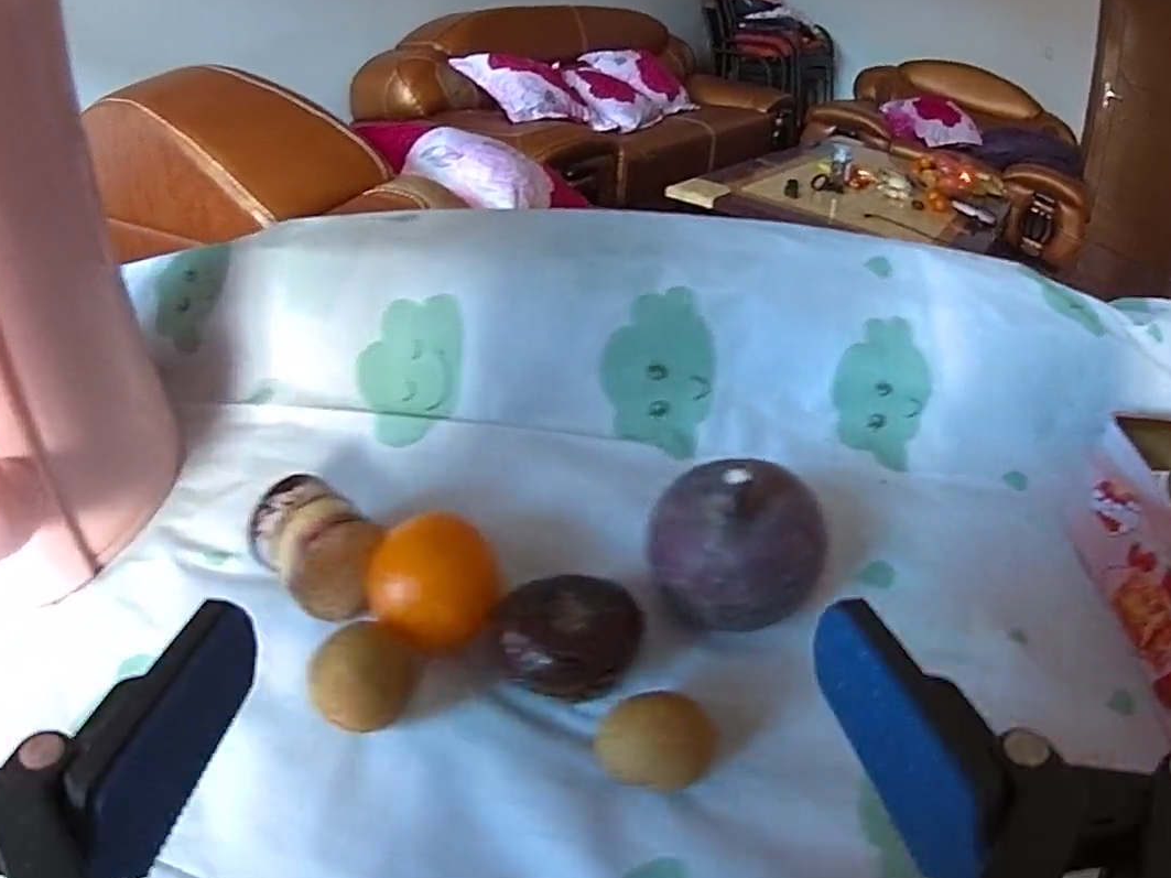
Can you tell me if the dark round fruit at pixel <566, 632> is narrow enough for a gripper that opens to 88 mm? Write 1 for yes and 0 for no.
1
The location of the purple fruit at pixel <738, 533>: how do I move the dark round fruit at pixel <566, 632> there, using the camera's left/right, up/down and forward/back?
Right 42 mm, then up 23 mm, then forward 4 mm
